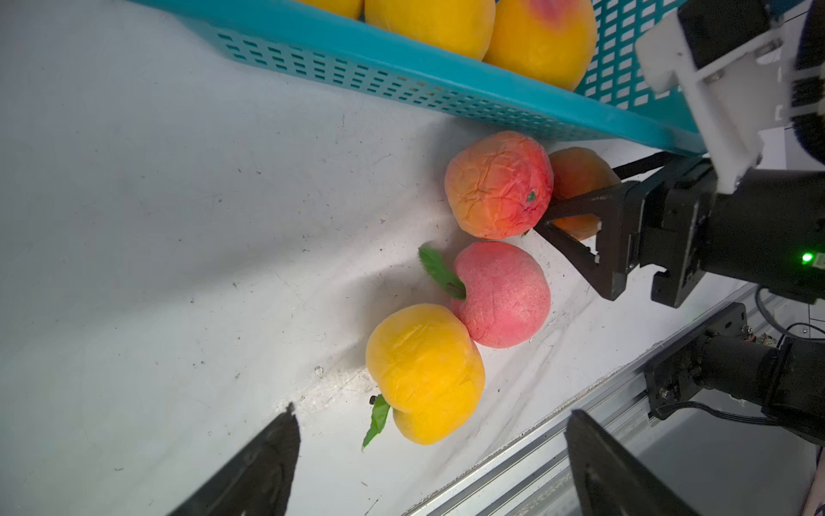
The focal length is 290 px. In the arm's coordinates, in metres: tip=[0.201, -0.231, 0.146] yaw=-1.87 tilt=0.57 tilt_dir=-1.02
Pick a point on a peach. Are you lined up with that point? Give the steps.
Peach: pixel (499, 174)
Where the gripper would land: (354, 321)
Gap right in the image ≈ 0.072 m
Gap up in the image ≈ 0.091 m
Image right, in the arm's axes = (cos(yaw), sin(yaw)) = (cos(-1.87), sin(-1.87)) = (-0.295, -0.956)
Image up, in the arm's axes = (-sin(yaw), cos(yaw)) = (0.956, -0.295)
Move = gap right × image right + gap up × image up = 0.072 × (-0.295, -0.956) + 0.091 × (0.956, -0.295) = (0.066, -0.096) m
Target = tip + move = (0.201, -0.231) + (0.066, -0.096) = (0.267, -0.327) m
Length of the move = √(0.066² + (-0.096)²) = 0.116 m
Lined up (within 0.02 m)? 0.116 ≥ 0.02, so no
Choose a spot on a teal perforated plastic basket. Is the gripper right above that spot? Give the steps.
Teal perforated plastic basket: pixel (285, 36)
Where the gripper would land: (354, 321)
Gap right in the image ≈ -0.040 m
Gap up in the image ≈ 0.126 m
Image right, in the arm's axes = (cos(yaw), sin(yaw)) = (cos(-1.87), sin(-1.87)) = (-0.295, -0.956)
Image up, in the arm's axes = (-sin(yaw), cos(yaw)) = (0.956, -0.295)
Move = gap right × image right + gap up × image up = -0.040 × (-0.295, -0.956) + 0.126 × (0.956, -0.295) = (0.132, 0.001) m
Target = tip + move = (0.201, -0.231) + (0.132, 0.001) = (0.333, -0.230) m
Length of the move = √(0.132² + 0.001²) = 0.132 m
Lined up (within 0.02 m)? 0.132 ≥ 0.02, so no
